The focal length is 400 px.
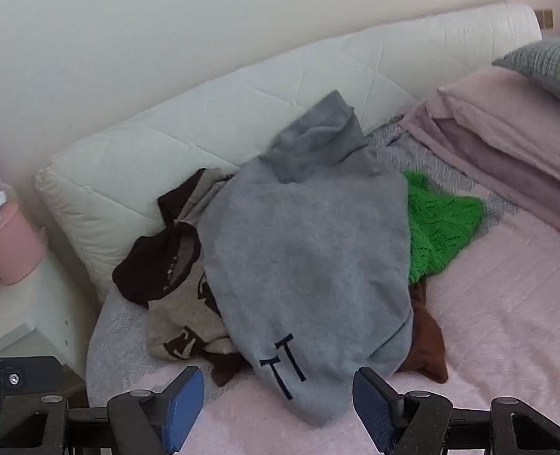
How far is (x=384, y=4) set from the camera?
1.00m

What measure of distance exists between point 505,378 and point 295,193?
0.47 meters

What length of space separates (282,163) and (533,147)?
0.51 m

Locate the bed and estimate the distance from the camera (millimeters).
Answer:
(521,338), 471 millimeters

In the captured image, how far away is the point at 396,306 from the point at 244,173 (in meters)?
0.43

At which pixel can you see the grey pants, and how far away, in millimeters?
(311, 278), 569 millimeters

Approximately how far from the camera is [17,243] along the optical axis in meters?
0.73

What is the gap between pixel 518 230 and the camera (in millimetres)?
602

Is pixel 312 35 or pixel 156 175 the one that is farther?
pixel 312 35

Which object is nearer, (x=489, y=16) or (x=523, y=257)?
(x=523, y=257)

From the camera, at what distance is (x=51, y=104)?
796 millimetres

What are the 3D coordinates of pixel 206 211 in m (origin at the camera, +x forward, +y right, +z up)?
(0.779, -0.144, 0.034)

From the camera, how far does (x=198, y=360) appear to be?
575mm

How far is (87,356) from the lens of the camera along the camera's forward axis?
2.451 ft

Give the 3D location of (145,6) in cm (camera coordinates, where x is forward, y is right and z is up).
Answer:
(79.0, -30.5, 52.2)

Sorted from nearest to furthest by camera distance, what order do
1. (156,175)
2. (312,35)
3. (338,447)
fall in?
(338,447) < (156,175) < (312,35)

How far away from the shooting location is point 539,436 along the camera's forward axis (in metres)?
0.07

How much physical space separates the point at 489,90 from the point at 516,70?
0.10 meters

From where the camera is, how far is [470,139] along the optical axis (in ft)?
2.51
